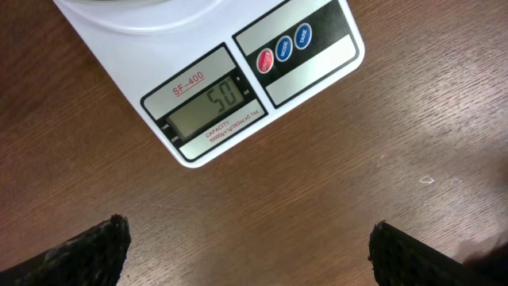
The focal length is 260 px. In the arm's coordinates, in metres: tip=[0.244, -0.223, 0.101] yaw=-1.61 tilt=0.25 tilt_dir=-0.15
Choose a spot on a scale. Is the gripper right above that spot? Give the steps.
Scale: at (214, 63)
Going straight down, the gripper lands at: (249, 157)
Error right in the image ≈ -0.024 m
Error up in the image ≈ 0.069 m
Image right, in the arm's axes = (cos(yaw), sin(yaw)) = (cos(-1.61), sin(-1.61)) = (-0.039, -0.999)
Image up, in the arm's axes = (-sin(yaw), cos(yaw)) = (0.999, -0.039)
Move = error right × image right + error up × image up = -0.024 × (-0.039, -0.999) + 0.069 × (0.999, -0.039) = (0.070, 0.021) m
Goal = tip + move = (0.244, -0.223) + (0.070, 0.021) = (0.314, -0.202) m
Distance to move = √(0.070² + 0.021²) = 0.073 m
Lined up (within 0.02 m)? 0.073 ≥ 0.02, so no
